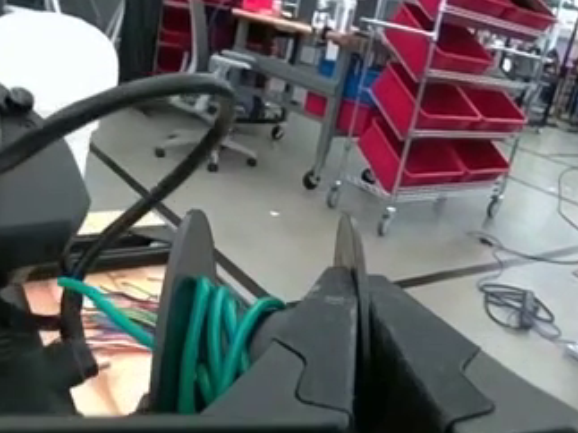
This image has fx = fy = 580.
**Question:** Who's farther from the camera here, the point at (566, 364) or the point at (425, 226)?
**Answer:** point at (425, 226)

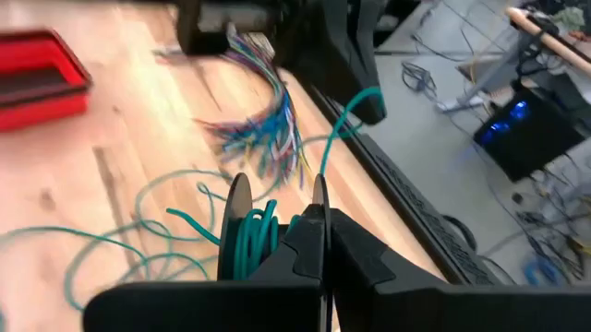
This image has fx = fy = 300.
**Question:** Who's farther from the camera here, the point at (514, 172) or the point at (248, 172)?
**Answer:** point at (514, 172)

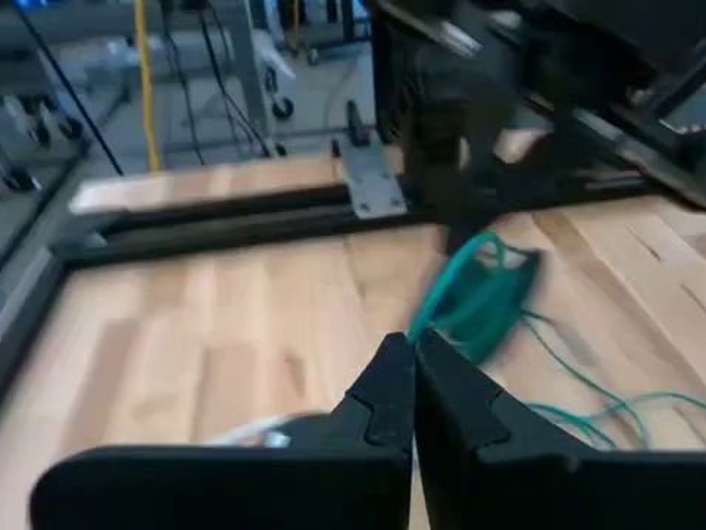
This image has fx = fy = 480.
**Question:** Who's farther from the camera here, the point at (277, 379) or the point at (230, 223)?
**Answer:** point at (230, 223)

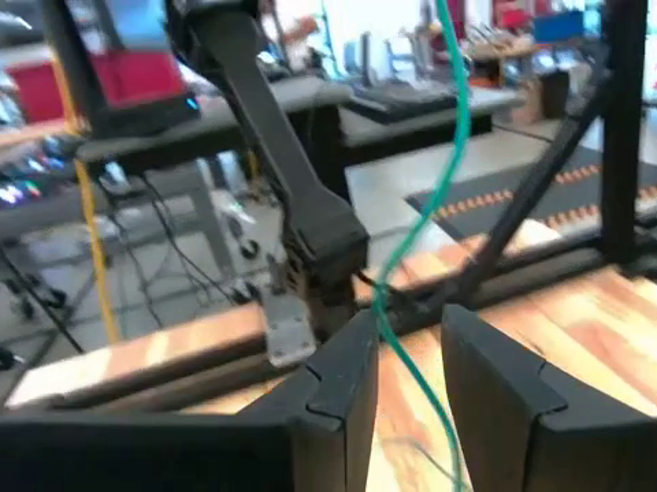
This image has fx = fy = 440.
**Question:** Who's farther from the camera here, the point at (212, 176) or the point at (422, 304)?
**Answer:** point at (212, 176)

